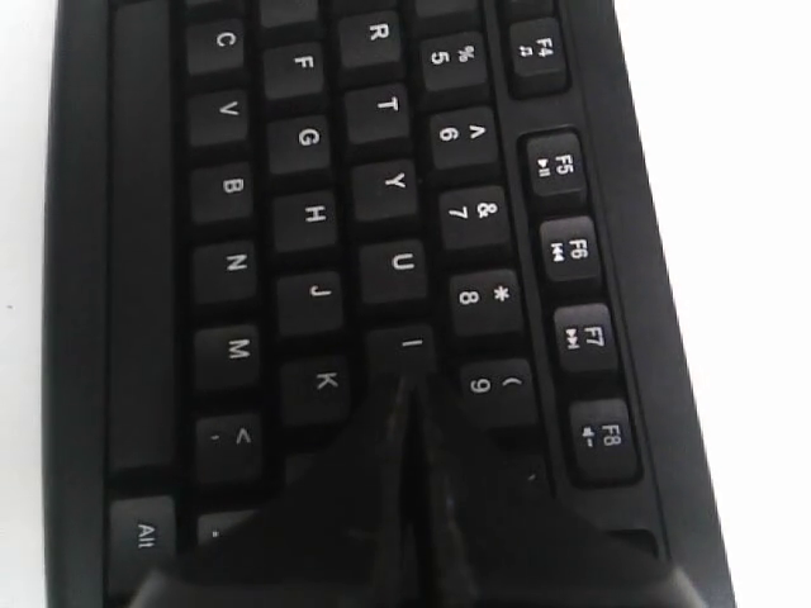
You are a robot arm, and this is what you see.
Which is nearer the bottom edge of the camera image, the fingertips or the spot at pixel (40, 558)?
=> the spot at pixel (40, 558)
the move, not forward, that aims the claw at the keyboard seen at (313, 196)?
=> 0.9 inches to the left, then 1.6 inches up
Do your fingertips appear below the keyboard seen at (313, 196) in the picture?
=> yes
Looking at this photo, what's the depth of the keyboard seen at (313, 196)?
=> 5.6 inches
